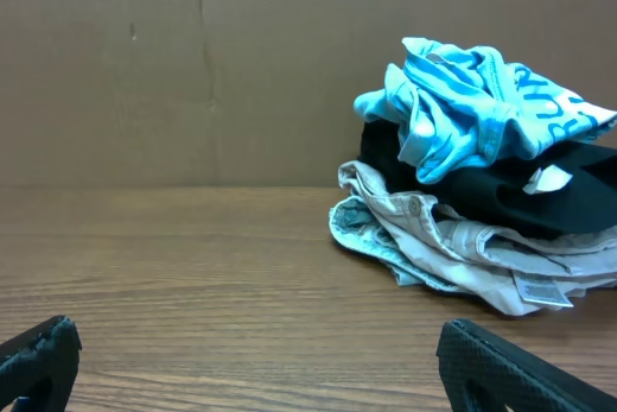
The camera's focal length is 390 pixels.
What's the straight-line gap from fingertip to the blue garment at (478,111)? approximately 30.6 cm
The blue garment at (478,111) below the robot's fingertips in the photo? no
